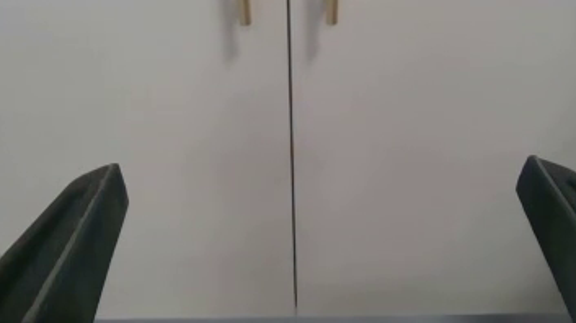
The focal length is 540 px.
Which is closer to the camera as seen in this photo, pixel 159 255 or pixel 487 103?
pixel 487 103

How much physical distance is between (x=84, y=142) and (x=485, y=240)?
52.0 cm

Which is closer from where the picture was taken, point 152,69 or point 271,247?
point 152,69

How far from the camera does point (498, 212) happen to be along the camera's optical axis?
2.202 ft

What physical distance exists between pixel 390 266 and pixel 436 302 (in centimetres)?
10.8

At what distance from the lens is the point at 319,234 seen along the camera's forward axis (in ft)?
2.279

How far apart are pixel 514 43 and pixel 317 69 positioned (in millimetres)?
199

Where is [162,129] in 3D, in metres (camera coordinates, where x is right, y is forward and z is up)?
(-0.141, 0.602, 0.035)

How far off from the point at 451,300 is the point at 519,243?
0.136 metres

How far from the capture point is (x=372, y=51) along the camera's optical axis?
548 millimetres

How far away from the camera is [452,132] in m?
0.603

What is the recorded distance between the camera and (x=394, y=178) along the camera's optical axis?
2.104ft

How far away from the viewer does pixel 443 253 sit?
2.346ft

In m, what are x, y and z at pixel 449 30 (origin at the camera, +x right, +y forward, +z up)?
(0.159, 0.534, 0.128)

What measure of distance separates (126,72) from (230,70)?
0.109 m

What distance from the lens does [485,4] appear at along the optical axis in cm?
52.0

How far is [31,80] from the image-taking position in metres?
0.567

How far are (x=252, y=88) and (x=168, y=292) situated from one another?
0.355m

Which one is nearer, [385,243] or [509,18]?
[509,18]

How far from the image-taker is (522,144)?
2.004 ft

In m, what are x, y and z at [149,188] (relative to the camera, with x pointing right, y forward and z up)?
(-0.170, 0.650, -0.034)
